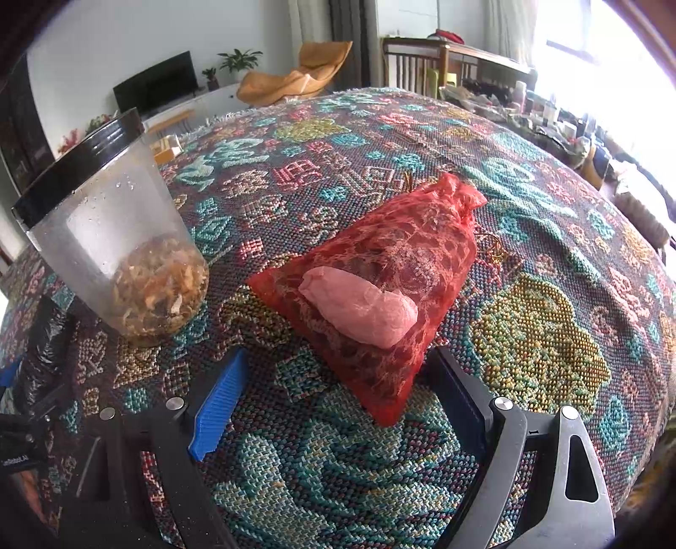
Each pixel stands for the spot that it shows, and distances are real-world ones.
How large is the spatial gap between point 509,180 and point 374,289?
0.752ft

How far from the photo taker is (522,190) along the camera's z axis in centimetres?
19.9

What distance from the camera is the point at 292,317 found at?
0.107 metres

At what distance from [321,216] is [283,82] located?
1727mm

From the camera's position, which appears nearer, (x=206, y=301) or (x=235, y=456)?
(x=235, y=456)

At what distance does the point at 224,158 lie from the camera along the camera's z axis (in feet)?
0.938

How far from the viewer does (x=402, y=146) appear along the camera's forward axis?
0.861 ft

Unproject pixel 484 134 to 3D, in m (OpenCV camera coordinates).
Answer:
(0.225, -0.218, 0.298)

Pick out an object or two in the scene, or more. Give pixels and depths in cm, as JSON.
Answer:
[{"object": "pink wad", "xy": [359, 306], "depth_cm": 9.4}]

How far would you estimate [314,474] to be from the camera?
8.6 cm

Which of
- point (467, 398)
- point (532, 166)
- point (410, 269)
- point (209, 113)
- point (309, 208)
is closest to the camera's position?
point (467, 398)

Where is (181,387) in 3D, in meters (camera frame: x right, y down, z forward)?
(-0.082, 0.057, 0.114)

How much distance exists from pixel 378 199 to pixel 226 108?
2.686 m

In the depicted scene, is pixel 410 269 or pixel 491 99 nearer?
pixel 410 269

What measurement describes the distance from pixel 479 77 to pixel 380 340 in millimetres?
3263

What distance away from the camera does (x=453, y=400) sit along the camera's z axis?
8.1 centimetres

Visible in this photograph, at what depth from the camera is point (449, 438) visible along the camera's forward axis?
0.295 feet

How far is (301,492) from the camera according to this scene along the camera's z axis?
8.1 cm
